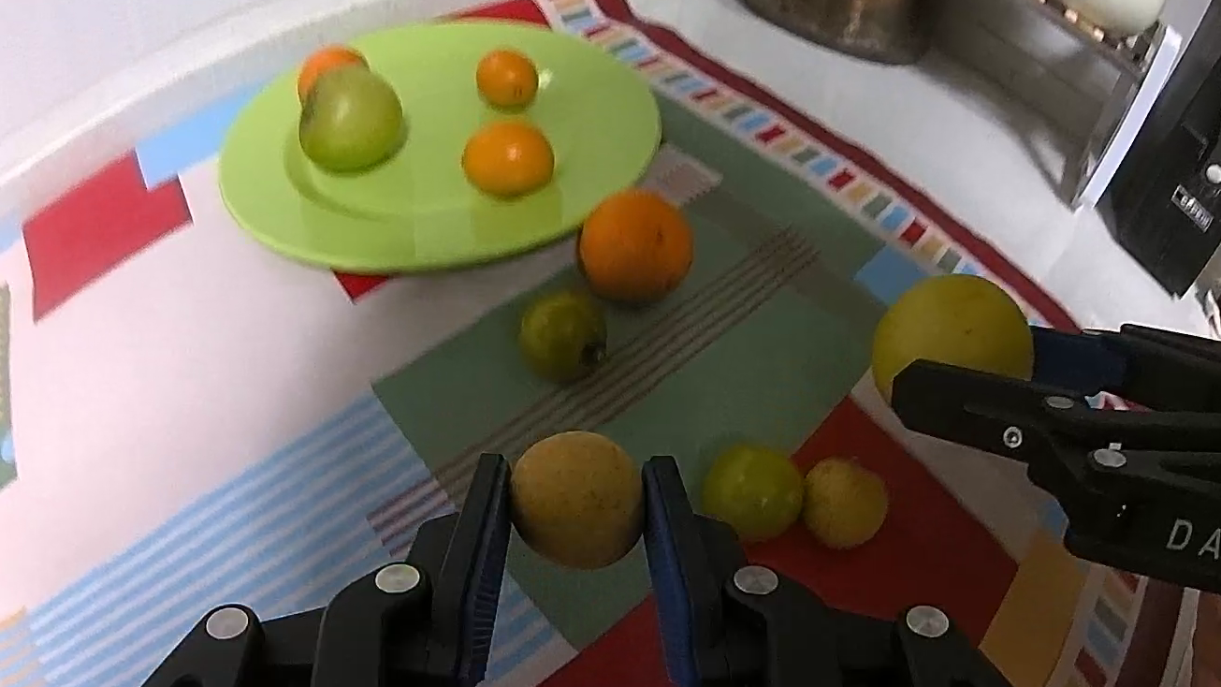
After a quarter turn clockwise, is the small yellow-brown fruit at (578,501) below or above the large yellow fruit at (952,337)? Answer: Above
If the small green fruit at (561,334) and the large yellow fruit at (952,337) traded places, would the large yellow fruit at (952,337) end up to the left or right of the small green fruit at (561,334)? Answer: Left
